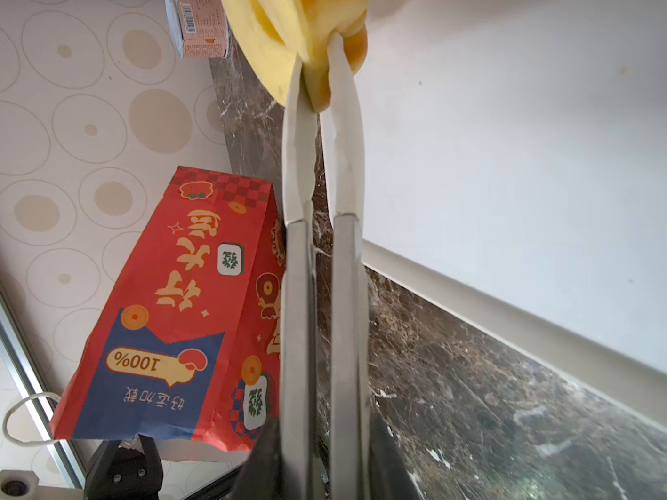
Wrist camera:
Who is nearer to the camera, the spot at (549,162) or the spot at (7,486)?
the spot at (549,162)

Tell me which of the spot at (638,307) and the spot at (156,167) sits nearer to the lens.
the spot at (638,307)

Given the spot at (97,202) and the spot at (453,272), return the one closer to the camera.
the spot at (453,272)

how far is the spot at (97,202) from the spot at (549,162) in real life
around 26.2 inches

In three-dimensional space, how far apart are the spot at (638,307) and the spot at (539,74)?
around 3.4 inches

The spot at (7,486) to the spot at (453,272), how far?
around 16.1 inches

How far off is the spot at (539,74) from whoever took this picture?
around 4.8 inches

